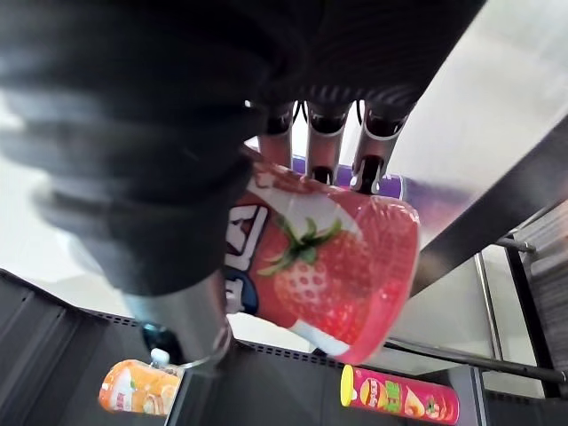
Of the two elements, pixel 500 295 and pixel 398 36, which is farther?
pixel 500 295

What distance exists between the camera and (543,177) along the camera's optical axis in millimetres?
154

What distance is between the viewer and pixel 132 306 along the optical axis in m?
0.072

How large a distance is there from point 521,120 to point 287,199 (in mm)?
144

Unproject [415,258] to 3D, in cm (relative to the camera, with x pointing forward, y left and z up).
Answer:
(9.6, -4.9, -1.3)

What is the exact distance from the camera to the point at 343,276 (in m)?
0.094

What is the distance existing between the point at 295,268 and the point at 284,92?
0.188 ft

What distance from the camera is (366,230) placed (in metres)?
0.095

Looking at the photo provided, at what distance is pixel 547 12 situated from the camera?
0.115 m

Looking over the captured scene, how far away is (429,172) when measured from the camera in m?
0.229

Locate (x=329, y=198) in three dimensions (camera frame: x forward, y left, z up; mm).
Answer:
(99, -19, 9)

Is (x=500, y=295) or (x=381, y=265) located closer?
(x=381, y=265)

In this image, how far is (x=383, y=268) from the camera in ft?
0.306

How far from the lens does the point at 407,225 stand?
97 millimetres

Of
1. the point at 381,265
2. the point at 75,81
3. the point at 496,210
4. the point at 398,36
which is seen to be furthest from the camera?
the point at 496,210

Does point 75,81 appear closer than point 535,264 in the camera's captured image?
Yes

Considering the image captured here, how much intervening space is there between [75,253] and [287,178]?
2.77 inches

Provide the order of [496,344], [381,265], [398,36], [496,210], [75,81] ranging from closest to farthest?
[75,81] → [398,36] → [381,265] → [496,210] → [496,344]

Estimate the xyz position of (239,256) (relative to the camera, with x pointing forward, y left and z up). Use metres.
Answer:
(0.098, 0.014, -0.012)

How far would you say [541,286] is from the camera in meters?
0.837

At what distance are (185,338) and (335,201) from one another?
0.067 meters

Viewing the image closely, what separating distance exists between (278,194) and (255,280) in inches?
1.29
